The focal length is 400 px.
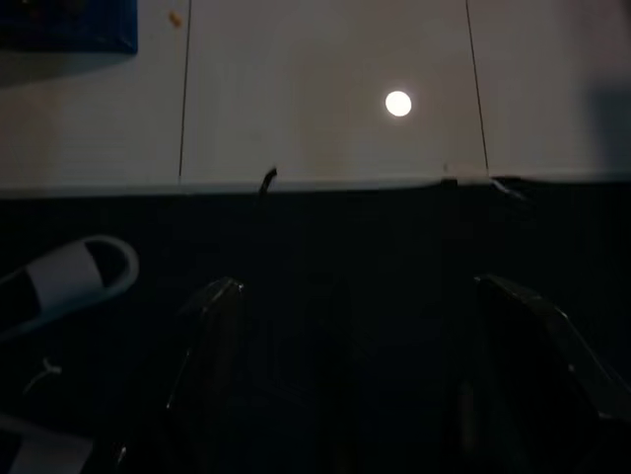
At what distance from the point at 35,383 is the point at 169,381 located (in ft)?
2.038

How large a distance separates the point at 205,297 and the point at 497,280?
0.243ft

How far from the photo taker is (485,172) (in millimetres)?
729

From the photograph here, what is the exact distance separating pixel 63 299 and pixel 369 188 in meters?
0.478

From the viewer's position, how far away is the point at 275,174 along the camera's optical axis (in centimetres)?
65.5

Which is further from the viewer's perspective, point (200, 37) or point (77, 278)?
point (200, 37)

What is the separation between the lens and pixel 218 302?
0.088 meters

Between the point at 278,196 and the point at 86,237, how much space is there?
0.289 metres

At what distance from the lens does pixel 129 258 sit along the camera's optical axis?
592 millimetres

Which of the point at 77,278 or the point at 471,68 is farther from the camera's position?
the point at 471,68

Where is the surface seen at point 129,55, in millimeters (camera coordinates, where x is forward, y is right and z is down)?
(690, -324, -309)

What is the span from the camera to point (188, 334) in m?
0.080

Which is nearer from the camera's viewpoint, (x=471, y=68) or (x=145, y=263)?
(x=145, y=263)

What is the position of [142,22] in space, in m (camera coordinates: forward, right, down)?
(0.715, -0.313, -0.380)

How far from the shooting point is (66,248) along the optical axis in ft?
1.823

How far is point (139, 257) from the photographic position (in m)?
0.599

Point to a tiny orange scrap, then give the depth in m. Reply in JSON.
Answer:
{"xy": [174, 17], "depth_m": 0.722}

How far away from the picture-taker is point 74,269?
555 mm
